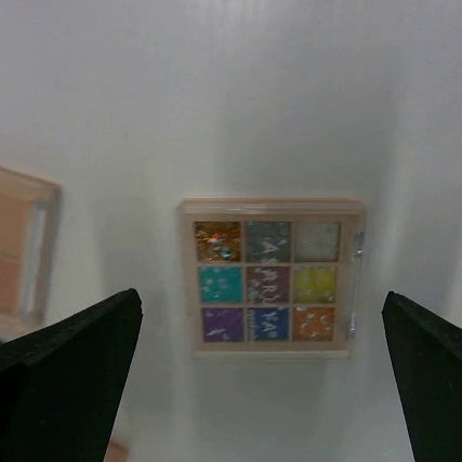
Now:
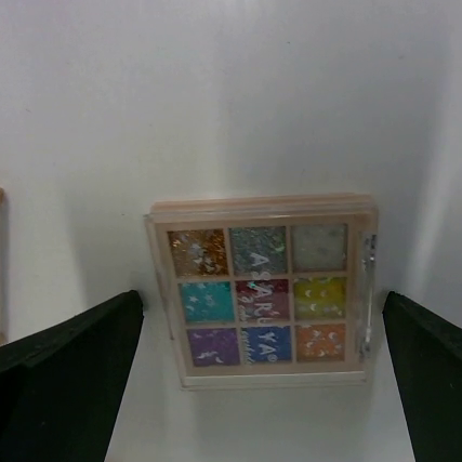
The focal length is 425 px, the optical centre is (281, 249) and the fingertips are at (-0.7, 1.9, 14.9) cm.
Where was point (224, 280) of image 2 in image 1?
[237, 265]
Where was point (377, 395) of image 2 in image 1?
[359, 373]
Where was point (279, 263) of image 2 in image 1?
[284, 253]
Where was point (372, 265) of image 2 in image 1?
[360, 258]
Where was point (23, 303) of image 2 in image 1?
[63, 282]
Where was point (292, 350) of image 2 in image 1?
[289, 329]
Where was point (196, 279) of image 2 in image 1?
[213, 264]
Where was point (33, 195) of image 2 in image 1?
[84, 190]
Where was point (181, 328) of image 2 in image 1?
[196, 307]
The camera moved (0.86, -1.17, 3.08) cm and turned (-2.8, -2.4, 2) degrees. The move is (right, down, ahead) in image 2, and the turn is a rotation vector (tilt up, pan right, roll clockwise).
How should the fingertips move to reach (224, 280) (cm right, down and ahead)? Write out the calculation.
In image 1: (237, 265)
Lens distortion: small
Without the rotation = (237, 265) rotated by (2.8, 2.4, -2) degrees = (255, 245)
Shift in y = 245 - 280 = -35 px
Pixels from centre = 245 - 249 = -4 px
Depth = (focal length * move down - pixels from centre * move ahead) / shift = (425 * (-1.17) - (-4) * 3.08) / (-35) = (-497.25 - (-12.32)) / (-35) = -484.93 / (-35) = 13.9 cm
Right of the camera = (x - centre x) * depth / focal length = (224 - 281) * 13.9 / 425 = -1.9 cm
Down from the camera = (y - centre y) * depth / focal length = (280 - 249) * 13.9 / 425 = 1.0 cm
Offset = (right, down, depth) - fingertips = (-1.9, 1.0, 13.9) - (-0.7, 1.9, 14.9) = (-1.2, -0.9, -1.0) cm
Would closing now pinch that exact spot? maybe
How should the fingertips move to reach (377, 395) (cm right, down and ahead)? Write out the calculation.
In image 1: (359, 373)
Lens distortion: small
Without the rotation = (359, 373) rotated by (2.8, 2.4, -2) degrees = (380, 349)
Shift in y = 349 - 395 = -46 px
Pixels from centre = 349 - 249 = 100 px
Depth = (focal length * move down - pixels from centre * move ahead) / shift = (425 * (-1.17) - 100 * 3.08) / (-46) = (-497.25 - 308) / (-46) = -805.25 / (-46) = 17.5 cm
Right of the camera = (x - centre x) * depth / focal length = (377 - 281) * 17.5 / 425 = 4.0 cm
Down from the camera = (y - centre y) * depth / focal length = (395 - 249) * 17.5 / 425 = 6.0 cm
Offset = (right, down, depth) - fingertips = (4.0, 6.0, 17.5) - (-0.7, 1.9, 14.9) = (4.7, 4.1, 2.6) cm
Would closing now pinch that exact spot? no
